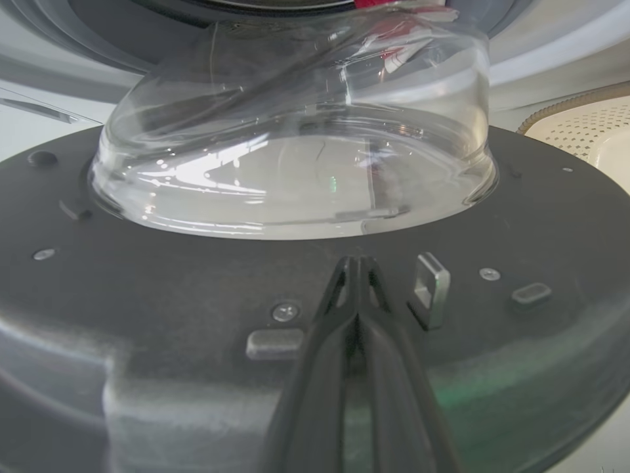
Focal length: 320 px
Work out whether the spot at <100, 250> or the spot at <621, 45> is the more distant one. the spot at <621, 45>
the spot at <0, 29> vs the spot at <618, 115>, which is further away the spot at <618, 115>
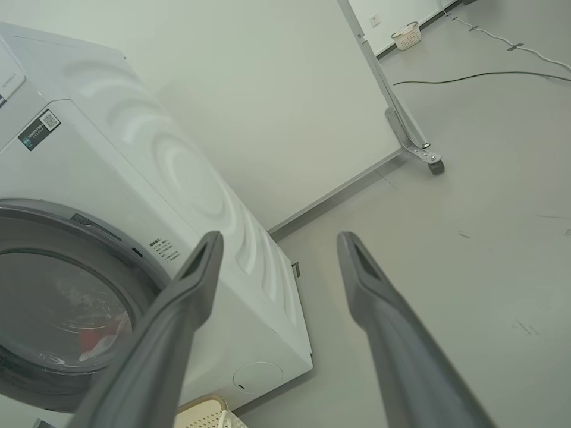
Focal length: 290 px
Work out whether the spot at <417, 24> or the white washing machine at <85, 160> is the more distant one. the spot at <417, 24>
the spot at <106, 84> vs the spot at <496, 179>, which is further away the spot at <496, 179>
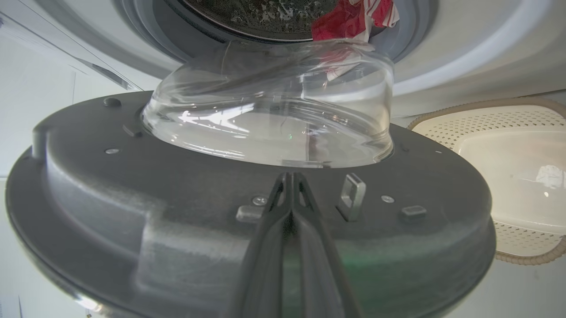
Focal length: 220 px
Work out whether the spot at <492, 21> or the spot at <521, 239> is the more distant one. the spot at <521, 239>
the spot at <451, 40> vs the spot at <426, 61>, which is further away the spot at <426, 61>
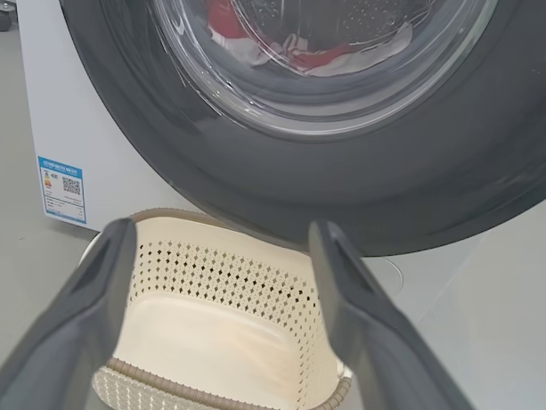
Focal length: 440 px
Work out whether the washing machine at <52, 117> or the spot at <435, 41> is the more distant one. the washing machine at <52, 117>
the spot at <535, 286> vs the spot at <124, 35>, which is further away the spot at <535, 286>
